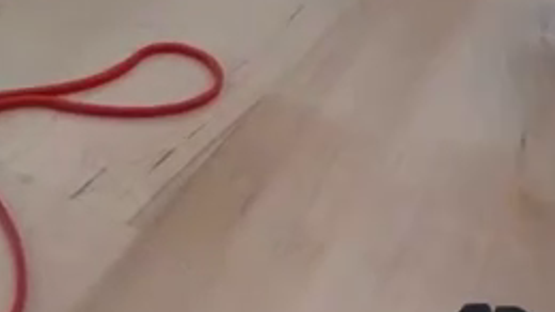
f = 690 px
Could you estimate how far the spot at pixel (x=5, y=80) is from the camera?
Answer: Approx. 0.229 m
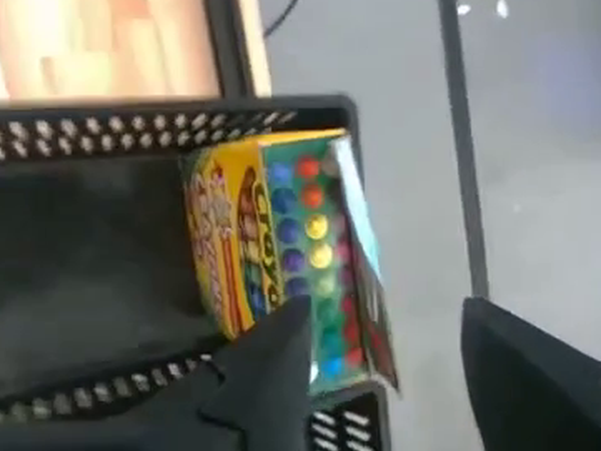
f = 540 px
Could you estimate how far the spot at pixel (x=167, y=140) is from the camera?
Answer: Approx. 0.204 m
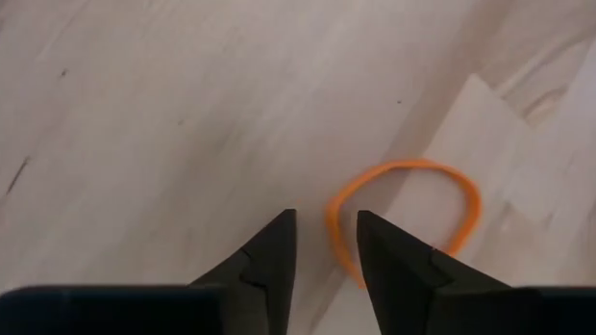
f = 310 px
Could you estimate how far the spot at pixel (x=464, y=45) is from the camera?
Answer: Approx. 0.124 m
